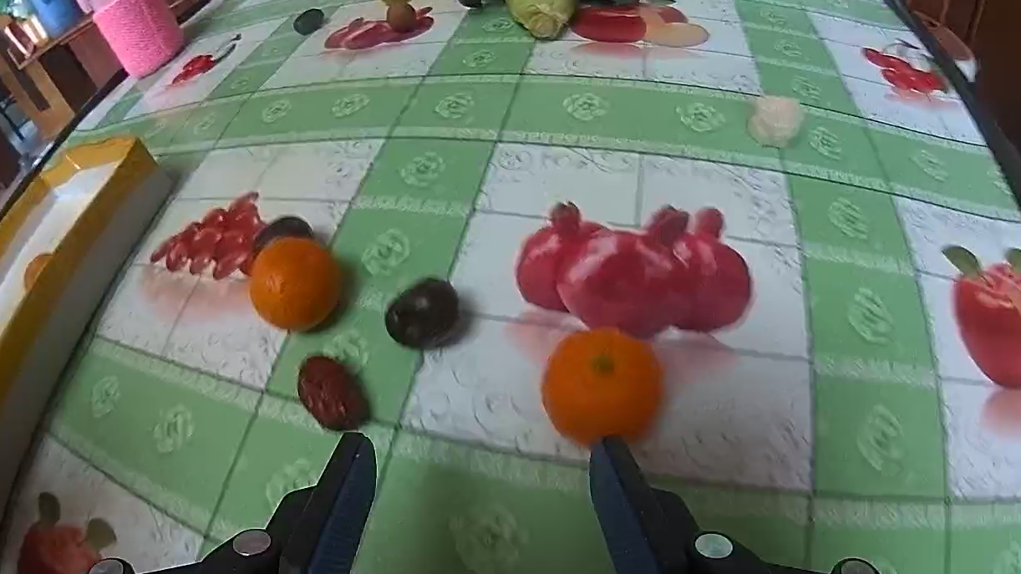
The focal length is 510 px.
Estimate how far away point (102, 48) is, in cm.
115.6
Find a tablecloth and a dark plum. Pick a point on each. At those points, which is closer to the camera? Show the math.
Tablecloth: at (647, 156), depth: about 21.1 cm
Dark plum: at (421, 313), depth: about 16.4 cm
Compare the depths: 16.4 < 21.1
Closer to the camera: dark plum
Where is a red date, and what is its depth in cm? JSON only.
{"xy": [331, 390], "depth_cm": 16.2}
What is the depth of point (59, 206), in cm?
31.3
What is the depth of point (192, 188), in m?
0.267
